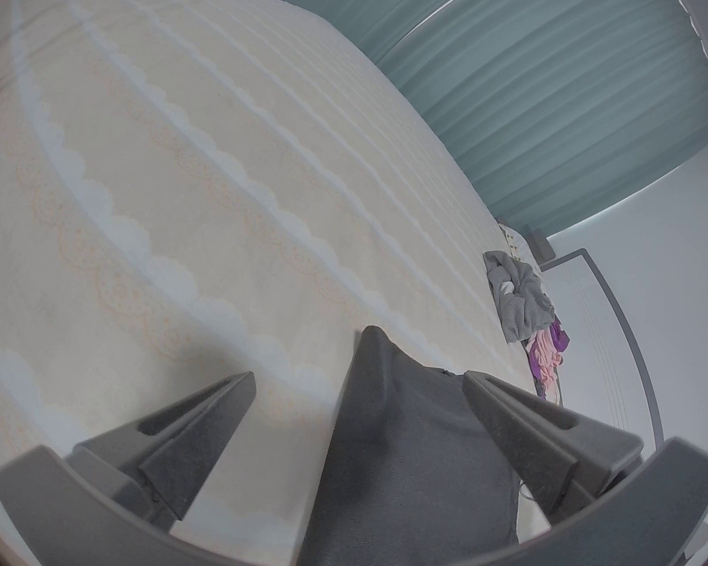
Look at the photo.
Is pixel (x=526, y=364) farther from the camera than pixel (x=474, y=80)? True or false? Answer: False
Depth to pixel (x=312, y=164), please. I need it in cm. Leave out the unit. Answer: 18.0
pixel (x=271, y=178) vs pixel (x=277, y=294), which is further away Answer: pixel (x=271, y=178)
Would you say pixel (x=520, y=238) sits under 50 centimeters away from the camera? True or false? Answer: False
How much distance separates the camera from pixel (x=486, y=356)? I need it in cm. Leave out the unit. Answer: 29.8
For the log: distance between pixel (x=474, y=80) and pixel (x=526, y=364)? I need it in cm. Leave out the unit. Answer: 143.4
